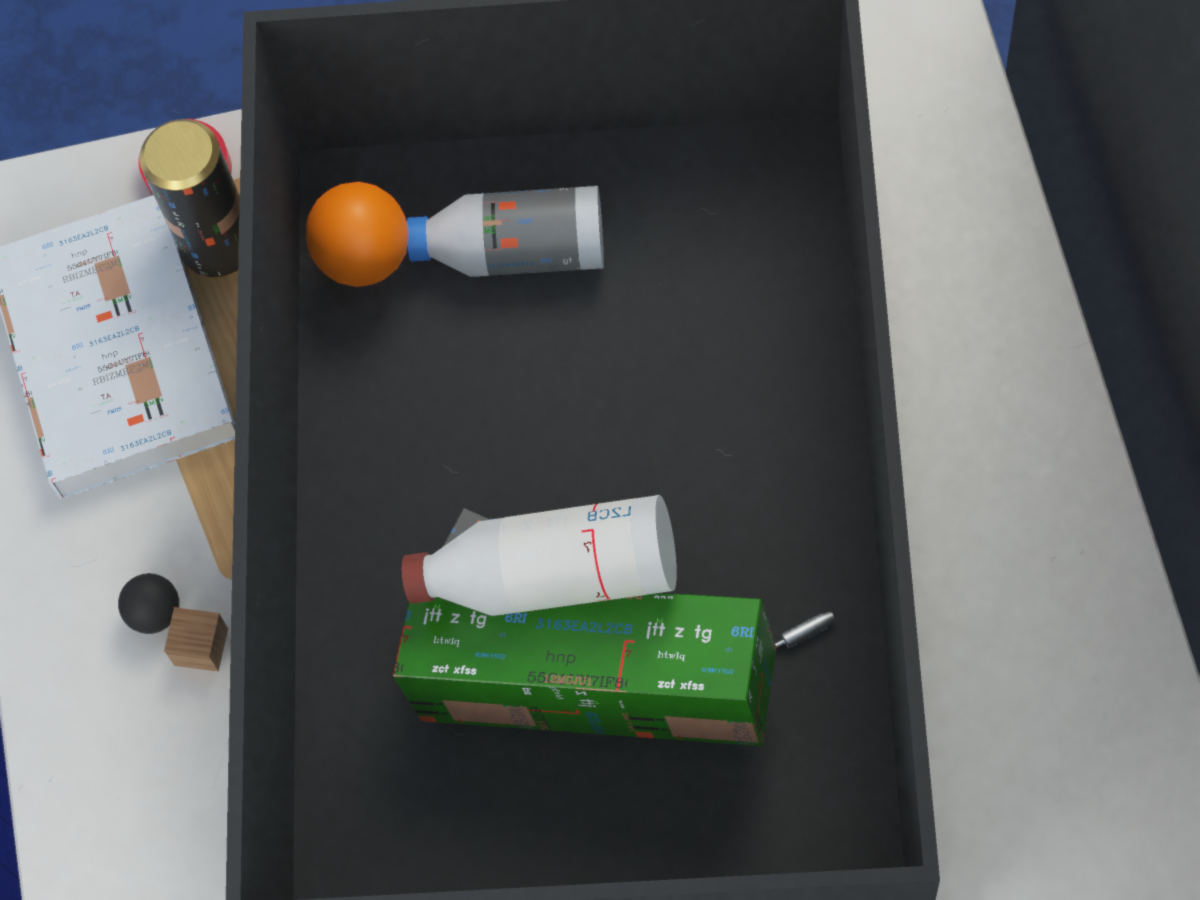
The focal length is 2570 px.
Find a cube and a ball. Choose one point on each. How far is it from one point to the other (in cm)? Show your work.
Cube: pixel (196, 639), depth ≈ 165.9 cm
Ball: pixel (148, 603), depth ≈ 166.3 cm
Offset across the image ≈ 3.9 cm
Depth offset = 166.3 - 165.9 = 0.4 cm
Distance = √(offset across the image² + depth offset²) = √(3.9² + 0.4²) = 3.9 cm
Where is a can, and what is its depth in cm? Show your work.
Pixel: (194, 194)
Edges: (162, 212), (234, 183)
Size in the image = √((234 - 162)² + (212 - 183)²) = 78 px
Actual size ≈ 5.2 cm
Distance from the camera = focal length · actual size / size in the image = 2570 · 5.2 / 78 = 171.3 cm
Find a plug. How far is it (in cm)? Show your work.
Pixel: (806, 630)
Edges: (776, 645), (832, 616)
Size in the image = √((832 - 776)² + (645 - 616)²) = 63 px
Actual size ≈ 4.1 cm
Distance from the camera = focal length · actual size / size in the image = 2570 · 4.1 / 63 = 167.3 cm
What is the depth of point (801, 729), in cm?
163.7
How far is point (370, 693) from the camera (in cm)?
166.6
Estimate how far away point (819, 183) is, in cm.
179.2
